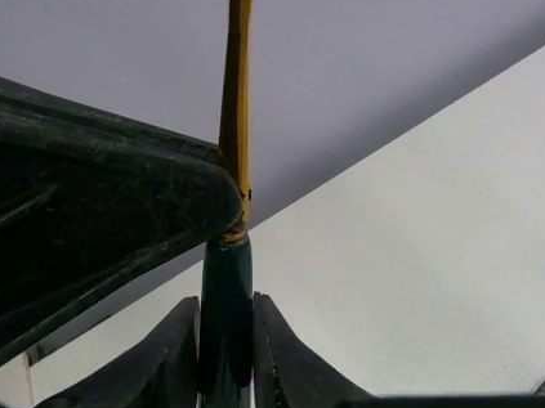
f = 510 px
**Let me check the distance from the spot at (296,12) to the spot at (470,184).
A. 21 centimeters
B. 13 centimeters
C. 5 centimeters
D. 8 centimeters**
A

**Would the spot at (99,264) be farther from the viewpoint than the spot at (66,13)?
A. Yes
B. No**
B

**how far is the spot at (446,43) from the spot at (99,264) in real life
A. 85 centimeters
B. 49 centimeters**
B

